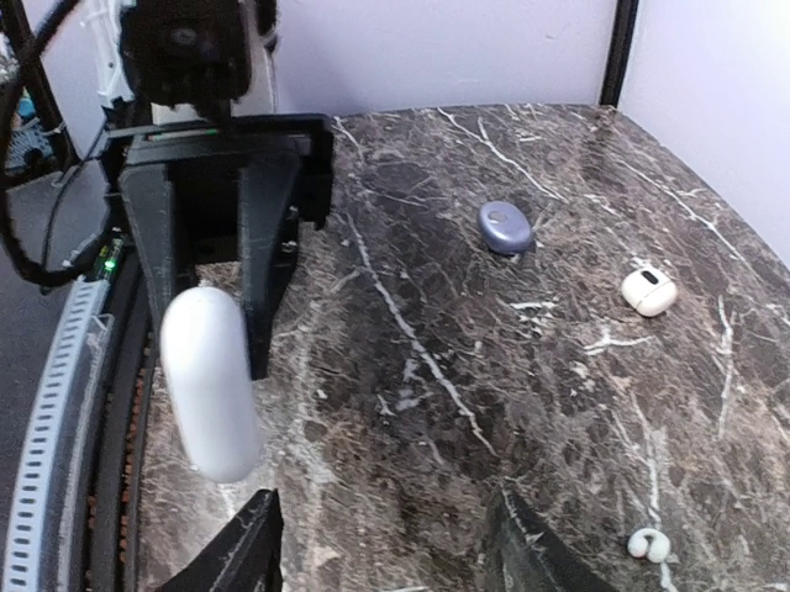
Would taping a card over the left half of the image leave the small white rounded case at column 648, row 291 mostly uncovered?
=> Yes
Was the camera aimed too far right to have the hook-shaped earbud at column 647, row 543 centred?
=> No
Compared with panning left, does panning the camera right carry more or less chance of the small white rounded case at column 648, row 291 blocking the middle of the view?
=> More
